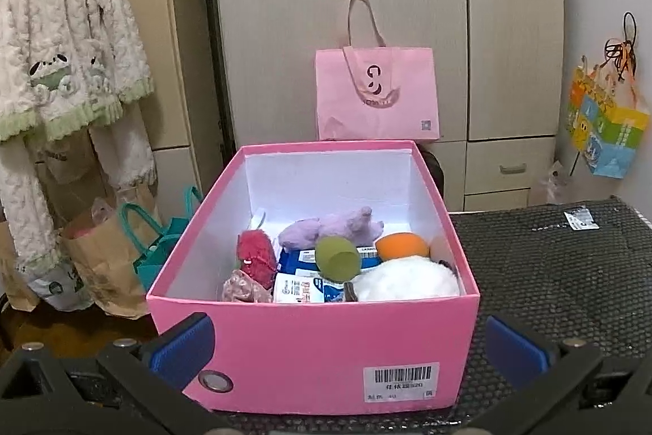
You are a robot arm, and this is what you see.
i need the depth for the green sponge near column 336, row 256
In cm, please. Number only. 39.4
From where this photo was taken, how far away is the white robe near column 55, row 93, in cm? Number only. 77.5
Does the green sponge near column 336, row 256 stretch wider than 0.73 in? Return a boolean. True
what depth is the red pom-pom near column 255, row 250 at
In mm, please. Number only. 402
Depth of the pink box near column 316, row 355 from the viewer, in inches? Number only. 10.0
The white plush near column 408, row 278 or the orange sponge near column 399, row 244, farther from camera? orange sponge
